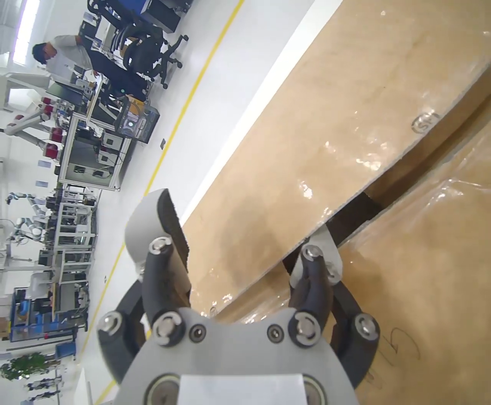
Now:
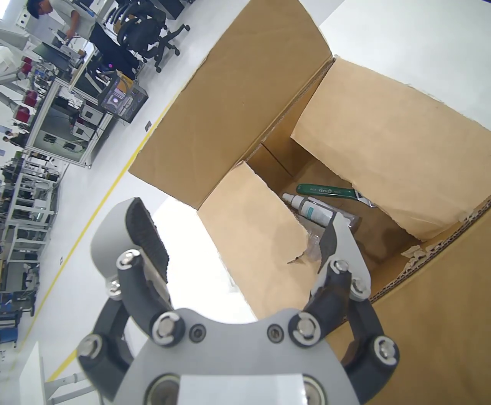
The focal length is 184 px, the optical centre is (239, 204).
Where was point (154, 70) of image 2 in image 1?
[161, 87]
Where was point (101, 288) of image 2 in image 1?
hidden
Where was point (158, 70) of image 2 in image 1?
[165, 87]
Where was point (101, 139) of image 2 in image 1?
[125, 163]
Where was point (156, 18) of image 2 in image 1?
[154, 35]
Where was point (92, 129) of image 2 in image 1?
[115, 154]
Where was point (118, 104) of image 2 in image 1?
[133, 127]
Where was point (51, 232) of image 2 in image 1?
[95, 253]
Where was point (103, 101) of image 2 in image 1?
[119, 127]
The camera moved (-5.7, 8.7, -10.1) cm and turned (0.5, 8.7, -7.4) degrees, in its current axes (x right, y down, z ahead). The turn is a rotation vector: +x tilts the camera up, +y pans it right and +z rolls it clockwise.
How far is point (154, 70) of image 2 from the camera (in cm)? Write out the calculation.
In image 1: (161, 87)
Lens distortion: too large to triangulate
Depth by eye: about 245.6 cm
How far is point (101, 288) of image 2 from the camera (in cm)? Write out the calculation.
In image 1: hidden, so can't triangulate
Depth by eye: about 194.5 cm
